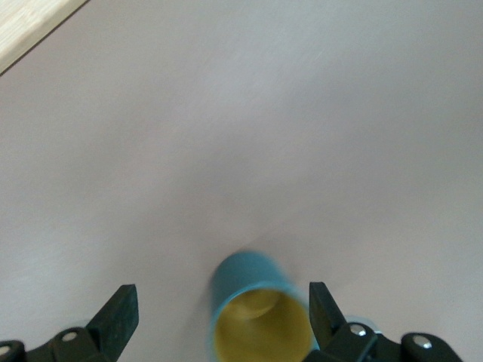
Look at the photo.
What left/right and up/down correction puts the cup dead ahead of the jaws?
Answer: 2.9 cm right, then 9.9 cm down
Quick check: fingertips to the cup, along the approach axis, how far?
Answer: 11.9 cm
